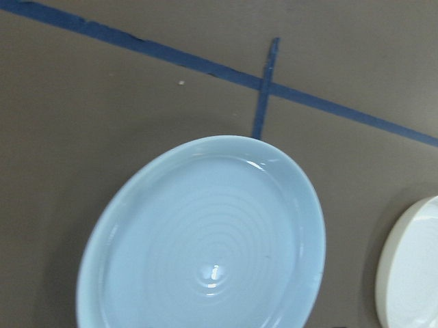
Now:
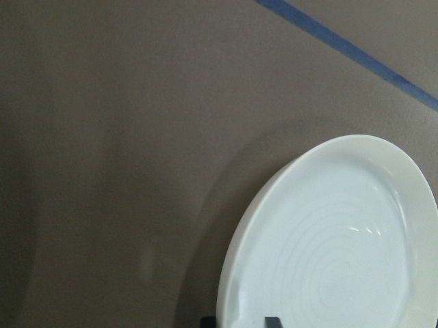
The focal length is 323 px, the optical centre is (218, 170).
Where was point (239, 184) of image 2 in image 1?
[380, 225]
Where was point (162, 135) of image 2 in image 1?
[352, 209]
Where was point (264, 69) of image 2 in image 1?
[388, 165]
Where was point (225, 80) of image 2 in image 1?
[373, 176]
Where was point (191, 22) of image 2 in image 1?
[361, 153]
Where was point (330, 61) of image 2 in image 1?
[416, 150]
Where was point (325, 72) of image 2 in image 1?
[414, 157]
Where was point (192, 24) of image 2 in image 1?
[361, 154]
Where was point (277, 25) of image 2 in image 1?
[393, 140]
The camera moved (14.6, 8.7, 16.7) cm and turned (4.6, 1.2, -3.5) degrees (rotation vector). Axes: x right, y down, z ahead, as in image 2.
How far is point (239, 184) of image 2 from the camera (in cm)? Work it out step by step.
In image 1: (380, 225)
Lens distortion: small
With the camera's turn undone = (380, 225) rotated by (-4.6, -1.2, 3.5) degrees = (370, 261)
Disparity in x = 370 - 239 = 131 px
Pixels from centre = 370 - 218 = 152 px
Depth = (focal length × move right - pixels from centre × move ahead) / disparity = (323 × 14.6 - 152 × 16.7) / 131 = (4715.8 - 2538.4) / 131 = 2177.4 / 131 = 16.6 cm
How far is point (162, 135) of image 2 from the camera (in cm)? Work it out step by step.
In image 1: (352, 209)
Lens distortion: small
With the camera's turn undone = (352, 209) rotated by (-4.6, -1.2, 3.5) degrees = (343, 243)
Disparity in x = 343 - 162 = 181 px
Pixels from centre = 343 - 218 = 125 px
Depth = (focal length × move right - pixels from centre × move ahead) / disparity = (323 × 14.6 - 125 × 16.7) / 181 = (4715.8 - 2087.5) / 181 = 2628.3 / 181 = 14.5 cm
